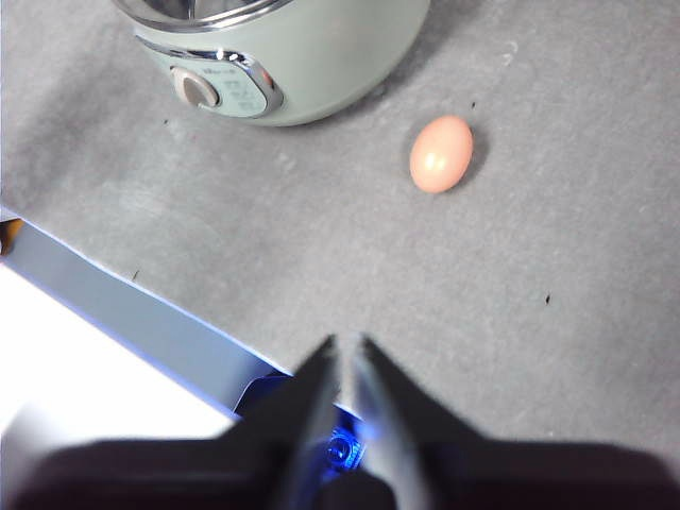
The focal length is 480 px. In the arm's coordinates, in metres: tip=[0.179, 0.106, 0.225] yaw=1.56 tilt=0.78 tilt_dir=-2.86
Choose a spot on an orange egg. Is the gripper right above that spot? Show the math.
Orange egg: pixel (442, 148)
Going straight down, the gripper lands at: (429, 402)
Gap right in the image ≈ 0.022 m
Gap up in the image ≈ 0.171 m
Image right, in the arm's axes = (cos(yaw), sin(yaw)) = (cos(1.56), sin(1.56)) = (0.011, 1.000)
Image up, in the arm's axes = (-sin(yaw), cos(yaw)) = (-1.000, 0.011)
Move = gap right · image right + gap up · image up = 0.022 · (0.011, 1.000) + 0.171 · (-1.000, 0.011) = (-0.171, 0.024) m
Target = tip + move = (0.179, 0.106) + (-0.171, 0.024) = (0.008, 0.130) m
Length of the move = √((-0.171)² + 0.024²) = 0.173 m
Lined up (within 0.02 m)? 0.173 ≥ 0.02, so no
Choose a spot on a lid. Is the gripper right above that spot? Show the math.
Lid: pixel (156, 18)
Going straight down, the gripper lands at: (429, 402)
Gap right in the image ≈ -0.161 m
Gap up in the image ≈ 0.245 m
Image right, in the arm's axes = (cos(yaw), sin(yaw)) = (cos(1.56), sin(1.56)) = (0.011, 1.000)
Image up, in the arm's axes = (-sin(yaw), cos(yaw)) = (-1.000, 0.011)
Move = gap right · image right + gap up · image up = -0.161 · (0.011, 1.000) + 0.245 · (-1.000, 0.011) = (-0.247, -0.158) m
Target = tip + move = (0.179, 0.106) + (-0.247, -0.158) = (-0.068, -0.052) m
Length of the move = √((-0.247)² + (-0.158)²) = 0.293 m
Lined up (within 0.02 m)? 0.293 ≥ 0.02, so no
